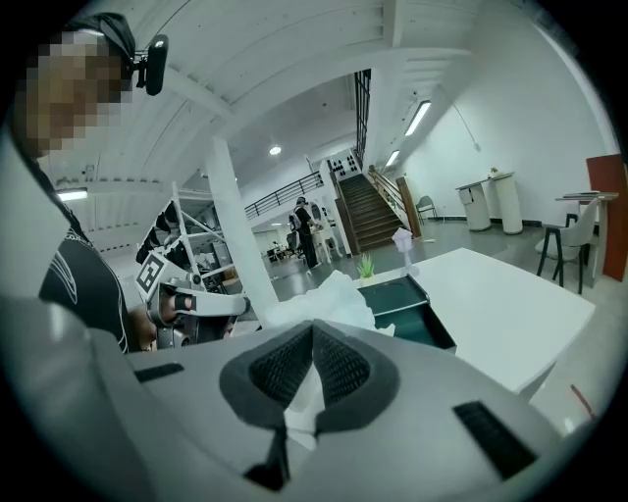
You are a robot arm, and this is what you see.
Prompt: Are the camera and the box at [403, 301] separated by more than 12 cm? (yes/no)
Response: Yes.

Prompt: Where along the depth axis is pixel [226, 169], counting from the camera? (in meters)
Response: 1.486 m.

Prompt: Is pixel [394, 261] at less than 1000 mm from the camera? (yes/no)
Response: No.

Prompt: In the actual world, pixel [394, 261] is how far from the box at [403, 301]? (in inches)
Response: 82.6 in.

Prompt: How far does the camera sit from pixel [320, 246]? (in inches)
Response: 137.9 in.

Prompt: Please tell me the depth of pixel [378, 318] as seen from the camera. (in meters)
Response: 0.289 m.

